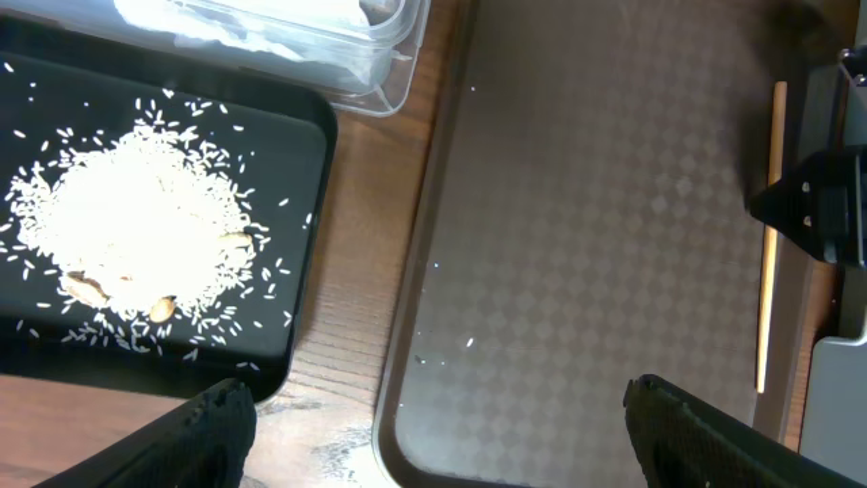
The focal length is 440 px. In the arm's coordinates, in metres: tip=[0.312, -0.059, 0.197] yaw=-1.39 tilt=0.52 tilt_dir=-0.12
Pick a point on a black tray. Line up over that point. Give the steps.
Black tray: at (98, 72)
Going straight down, the gripper lands at: (384, 307)
Error right in the picture ≈ -0.180 m
Error up in the picture ≈ 0.146 m
Picture right, in the arm's axes = (cos(yaw), sin(yaw)) = (cos(-1.39), sin(-1.39)) = (0.180, -0.984)
Picture up, in the arm's axes = (-sin(yaw), cos(yaw)) = (0.984, 0.180)
Move = error right * picture right + error up * picture up = -0.180 * (0.180, -0.984) + 0.146 * (0.984, 0.180) = (0.111, 0.203) m
Goal = tip + move = (0.312, -0.059) + (0.111, 0.203) = (0.423, 0.144) m
Length of the move = sqrt(0.111^2 + 0.203^2) = 0.231 m
Lined up to begin with (within 0.02 m)? 0.231 >= 0.02, so no
